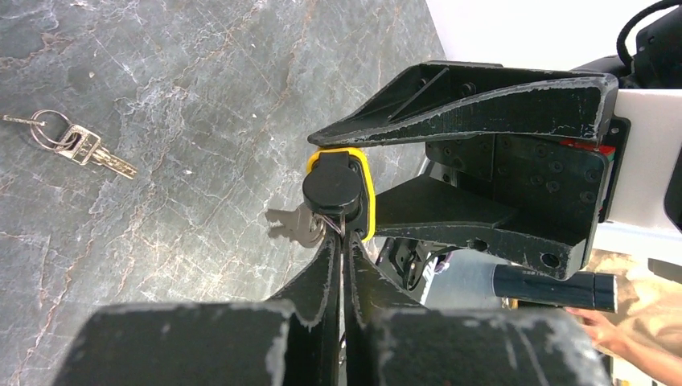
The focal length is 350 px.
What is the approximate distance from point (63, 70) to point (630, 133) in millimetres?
273

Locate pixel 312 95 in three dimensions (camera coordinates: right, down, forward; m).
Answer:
(-0.032, -0.094, 0.330)

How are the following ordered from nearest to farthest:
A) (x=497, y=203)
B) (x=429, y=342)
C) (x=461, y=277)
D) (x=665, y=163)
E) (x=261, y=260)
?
1. (x=429, y=342)
2. (x=665, y=163)
3. (x=497, y=203)
4. (x=261, y=260)
5. (x=461, y=277)

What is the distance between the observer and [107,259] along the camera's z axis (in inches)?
7.71

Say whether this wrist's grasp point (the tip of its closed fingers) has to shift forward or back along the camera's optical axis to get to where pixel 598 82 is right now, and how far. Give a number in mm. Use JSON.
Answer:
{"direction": "back", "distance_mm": 30}

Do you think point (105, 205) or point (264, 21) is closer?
point (105, 205)

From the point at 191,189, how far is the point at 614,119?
9.28 inches

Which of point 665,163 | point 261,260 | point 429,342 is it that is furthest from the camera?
point 261,260

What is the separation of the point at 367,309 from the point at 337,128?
0.381 ft

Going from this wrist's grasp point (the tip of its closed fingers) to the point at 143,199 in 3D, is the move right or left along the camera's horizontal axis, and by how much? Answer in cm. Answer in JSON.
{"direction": "left", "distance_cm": 12.2}

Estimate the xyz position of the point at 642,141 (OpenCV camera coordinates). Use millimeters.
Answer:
(119, -21, 138)

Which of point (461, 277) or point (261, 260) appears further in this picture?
point (461, 277)

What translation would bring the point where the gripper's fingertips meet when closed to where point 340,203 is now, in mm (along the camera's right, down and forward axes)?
(0, -15, -25)

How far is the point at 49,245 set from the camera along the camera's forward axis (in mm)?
176

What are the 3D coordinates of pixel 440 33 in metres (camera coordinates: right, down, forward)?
(0.156, -0.267, 0.575)

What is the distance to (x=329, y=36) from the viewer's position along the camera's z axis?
1.157 feet

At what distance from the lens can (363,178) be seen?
0.522 ft

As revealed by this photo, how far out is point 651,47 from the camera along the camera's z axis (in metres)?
0.17

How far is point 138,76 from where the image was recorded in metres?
0.21

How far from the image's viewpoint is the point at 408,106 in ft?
0.56

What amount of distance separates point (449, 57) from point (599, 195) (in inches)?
20.44

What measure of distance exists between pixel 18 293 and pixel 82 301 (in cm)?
2.7

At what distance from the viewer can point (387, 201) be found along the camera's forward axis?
0.20 m

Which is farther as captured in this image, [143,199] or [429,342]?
[143,199]

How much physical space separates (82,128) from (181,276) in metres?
0.10

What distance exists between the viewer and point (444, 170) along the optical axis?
22.5 cm

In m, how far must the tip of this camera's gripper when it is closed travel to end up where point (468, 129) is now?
0.07
